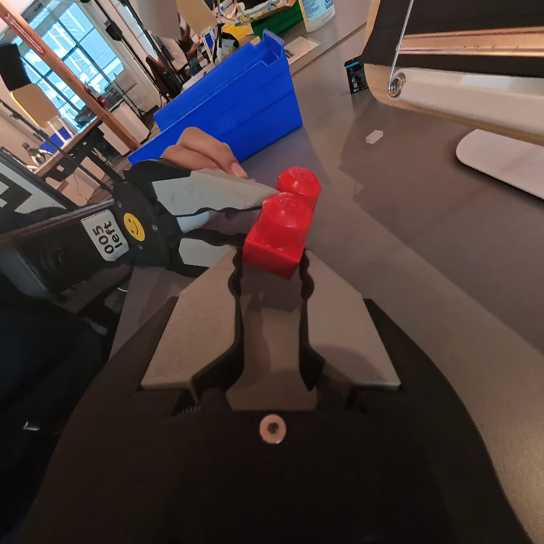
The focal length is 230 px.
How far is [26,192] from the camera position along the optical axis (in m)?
0.568

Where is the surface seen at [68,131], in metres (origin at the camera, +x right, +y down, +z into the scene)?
(-1.745, -1.210, 1.962)

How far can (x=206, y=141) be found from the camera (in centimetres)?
17.3

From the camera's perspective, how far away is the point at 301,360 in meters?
0.081

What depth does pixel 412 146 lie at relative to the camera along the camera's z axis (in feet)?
0.767

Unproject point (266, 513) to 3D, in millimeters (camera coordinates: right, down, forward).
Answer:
(-1, 41, 39)

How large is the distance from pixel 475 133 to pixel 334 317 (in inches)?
9.52

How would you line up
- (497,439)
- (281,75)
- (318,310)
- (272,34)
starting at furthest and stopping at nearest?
(272,34)
(281,75)
(497,439)
(318,310)

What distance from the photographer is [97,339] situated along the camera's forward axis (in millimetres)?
392

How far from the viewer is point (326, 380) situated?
68mm

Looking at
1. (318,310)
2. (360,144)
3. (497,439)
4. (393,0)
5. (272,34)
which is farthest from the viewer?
(272,34)

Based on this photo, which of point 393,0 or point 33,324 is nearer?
point 393,0

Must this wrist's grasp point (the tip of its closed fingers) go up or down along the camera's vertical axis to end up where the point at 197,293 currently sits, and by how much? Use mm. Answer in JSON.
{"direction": "down", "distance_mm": 23}

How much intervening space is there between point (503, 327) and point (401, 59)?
174 millimetres

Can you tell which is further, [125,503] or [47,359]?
[47,359]

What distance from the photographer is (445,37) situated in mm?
121

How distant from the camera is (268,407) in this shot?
0.162m

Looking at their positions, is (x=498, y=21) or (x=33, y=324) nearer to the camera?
(x=498, y=21)

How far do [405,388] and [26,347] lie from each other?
43.5cm

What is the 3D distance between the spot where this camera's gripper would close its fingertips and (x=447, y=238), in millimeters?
131

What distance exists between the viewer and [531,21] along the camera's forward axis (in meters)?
0.092

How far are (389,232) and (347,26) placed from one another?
2.107 feet

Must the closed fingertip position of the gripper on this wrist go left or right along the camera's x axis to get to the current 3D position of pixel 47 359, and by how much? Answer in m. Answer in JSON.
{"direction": "left", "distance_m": 0.311}

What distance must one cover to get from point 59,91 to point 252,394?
687.1cm

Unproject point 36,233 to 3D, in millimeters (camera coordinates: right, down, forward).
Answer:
(-149, -25, 144)

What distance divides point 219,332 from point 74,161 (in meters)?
2.395

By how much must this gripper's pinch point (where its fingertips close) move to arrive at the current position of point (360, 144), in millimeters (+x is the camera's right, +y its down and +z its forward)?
(108, -139, 123)
